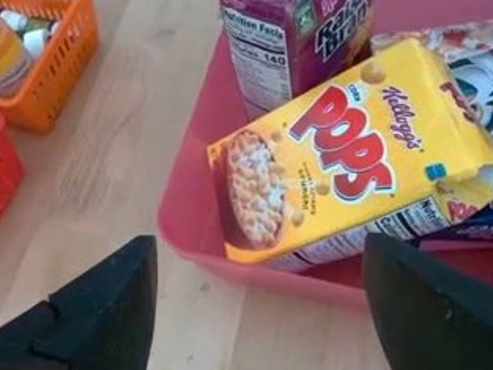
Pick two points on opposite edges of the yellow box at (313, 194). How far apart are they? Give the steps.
Actual size ≈ 12.4 cm
Edge pixels: (225, 242), (468, 111)
Size in pixels = sqrt((468 - 225)^2 + (242 - 111)^2) = 276 px
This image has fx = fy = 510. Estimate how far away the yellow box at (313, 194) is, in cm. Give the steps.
Depth = focal length * actual size / size in pixels = 510 * 12.4 / 276 = 22.9 cm
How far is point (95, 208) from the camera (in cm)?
32.2
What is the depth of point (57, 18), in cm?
38.3
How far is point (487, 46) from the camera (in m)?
0.275
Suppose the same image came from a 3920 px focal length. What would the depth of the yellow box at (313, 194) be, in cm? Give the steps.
Depth = focal length * actual size / size in pixels = 3920 * 12.4 / 276 = 176.1 cm
